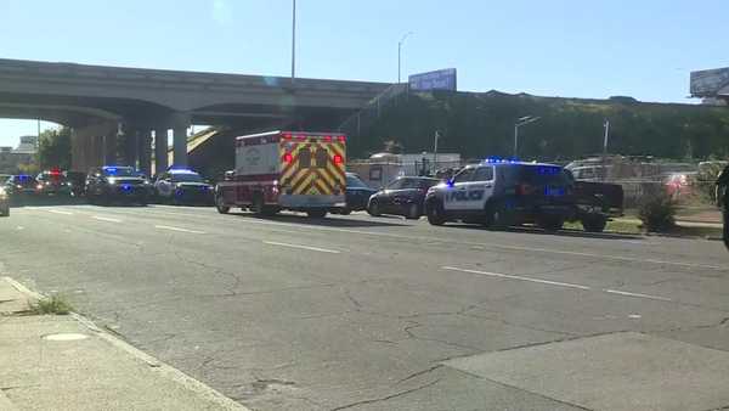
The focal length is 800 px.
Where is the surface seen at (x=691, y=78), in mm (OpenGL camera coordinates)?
(32176, 12476, -79000)

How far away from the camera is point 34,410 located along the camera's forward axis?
210 inches

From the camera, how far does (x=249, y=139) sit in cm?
2706

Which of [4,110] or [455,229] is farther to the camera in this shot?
[4,110]

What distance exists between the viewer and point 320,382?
6203mm

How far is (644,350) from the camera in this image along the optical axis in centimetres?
690

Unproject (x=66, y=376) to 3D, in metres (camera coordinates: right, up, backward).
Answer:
(-2.29, -1.31, -6.17)

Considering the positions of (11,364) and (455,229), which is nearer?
(11,364)

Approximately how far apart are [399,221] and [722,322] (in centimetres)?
1830

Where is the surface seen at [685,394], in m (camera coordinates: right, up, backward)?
(2.24, -1.32, -5.61)

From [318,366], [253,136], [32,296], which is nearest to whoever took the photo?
[318,366]

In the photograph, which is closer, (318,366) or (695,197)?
(318,366)

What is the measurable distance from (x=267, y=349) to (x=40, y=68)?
183 feet

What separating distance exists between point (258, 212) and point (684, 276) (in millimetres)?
18241

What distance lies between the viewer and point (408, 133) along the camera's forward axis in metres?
70.9

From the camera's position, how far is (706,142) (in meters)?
76.6

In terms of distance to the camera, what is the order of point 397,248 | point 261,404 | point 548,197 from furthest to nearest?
point 548,197 > point 397,248 > point 261,404

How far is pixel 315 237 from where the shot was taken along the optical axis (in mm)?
18672

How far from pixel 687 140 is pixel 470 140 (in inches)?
856

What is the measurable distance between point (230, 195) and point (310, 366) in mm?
23173

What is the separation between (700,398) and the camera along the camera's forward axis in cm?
552

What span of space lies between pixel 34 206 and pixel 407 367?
3741 centimetres

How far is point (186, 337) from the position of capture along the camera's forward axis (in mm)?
7969
